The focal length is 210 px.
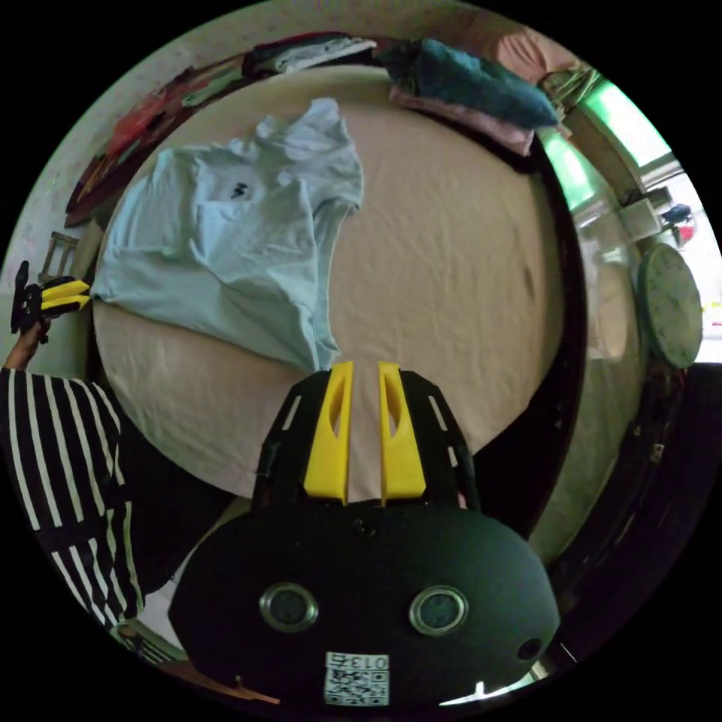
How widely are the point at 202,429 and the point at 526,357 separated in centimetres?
43.5

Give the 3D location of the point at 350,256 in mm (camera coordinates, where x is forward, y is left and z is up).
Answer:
(212, 14, 123)

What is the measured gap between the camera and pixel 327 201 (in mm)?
195

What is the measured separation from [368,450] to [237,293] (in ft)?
0.752

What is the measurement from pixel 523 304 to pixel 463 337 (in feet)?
0.367

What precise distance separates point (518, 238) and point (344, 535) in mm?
370

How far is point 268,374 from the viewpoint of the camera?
0.711 ft

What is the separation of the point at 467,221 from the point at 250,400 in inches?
13.80

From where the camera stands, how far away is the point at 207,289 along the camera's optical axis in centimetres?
20.1

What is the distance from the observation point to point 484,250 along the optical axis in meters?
0.219

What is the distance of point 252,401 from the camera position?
218mm

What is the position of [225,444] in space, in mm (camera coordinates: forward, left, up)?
(219, 173, -95)

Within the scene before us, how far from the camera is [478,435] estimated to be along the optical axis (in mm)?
233

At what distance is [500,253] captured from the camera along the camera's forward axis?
22.0 centimetres

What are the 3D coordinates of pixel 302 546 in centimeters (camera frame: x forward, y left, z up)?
(4.0, 1.5, -4.5)

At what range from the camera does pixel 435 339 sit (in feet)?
0.728

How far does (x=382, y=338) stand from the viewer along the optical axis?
0.716ft

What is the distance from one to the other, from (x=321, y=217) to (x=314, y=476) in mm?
248
